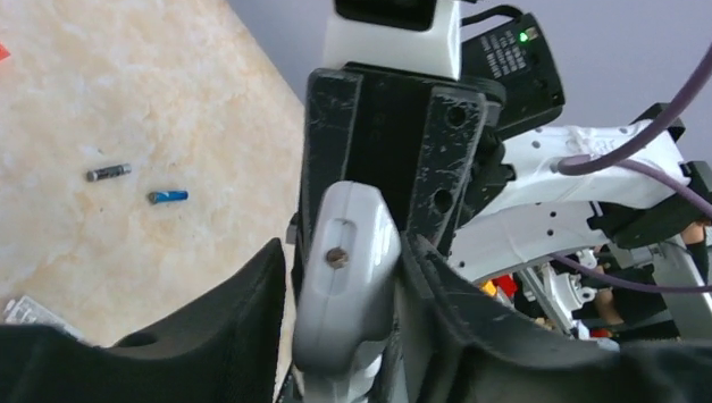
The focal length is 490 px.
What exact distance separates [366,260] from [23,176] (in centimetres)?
38.6

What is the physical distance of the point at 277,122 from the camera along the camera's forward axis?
72.8 centimetres

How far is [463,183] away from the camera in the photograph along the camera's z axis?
198 millimetres

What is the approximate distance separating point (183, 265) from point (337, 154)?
13.64 inches

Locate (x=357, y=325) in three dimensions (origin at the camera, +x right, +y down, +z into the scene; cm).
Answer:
(0.0, 2.8, 11.2)

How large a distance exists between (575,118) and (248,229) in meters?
0.539

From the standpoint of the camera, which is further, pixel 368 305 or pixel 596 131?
pixel 596 131

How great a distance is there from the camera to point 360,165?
202 millimetres

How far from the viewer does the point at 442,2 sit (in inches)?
7.51

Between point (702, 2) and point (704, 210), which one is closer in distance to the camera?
point (704, 210)

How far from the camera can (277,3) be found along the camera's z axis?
0.772 m

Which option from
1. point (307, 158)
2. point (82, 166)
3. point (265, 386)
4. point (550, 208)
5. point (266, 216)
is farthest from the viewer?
point (266, 216)

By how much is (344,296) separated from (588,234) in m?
0.444

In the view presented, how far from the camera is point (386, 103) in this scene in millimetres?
198

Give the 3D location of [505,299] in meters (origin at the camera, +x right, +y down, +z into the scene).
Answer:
(0.323, 0.210, 1.072)

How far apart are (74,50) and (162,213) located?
0.603ft

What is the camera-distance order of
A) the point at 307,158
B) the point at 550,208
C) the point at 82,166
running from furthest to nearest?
1. the point at 550,208
2. the point at 82,166
3. the point at 307,158

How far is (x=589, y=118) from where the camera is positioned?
2.548ft

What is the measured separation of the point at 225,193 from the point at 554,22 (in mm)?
526

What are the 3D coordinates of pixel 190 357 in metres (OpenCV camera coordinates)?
(-0.021, 0.020, 0.063)

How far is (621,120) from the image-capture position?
0.766 meters

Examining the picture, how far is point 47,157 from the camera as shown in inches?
16.16

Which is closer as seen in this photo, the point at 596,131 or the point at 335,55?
the point at 335,55
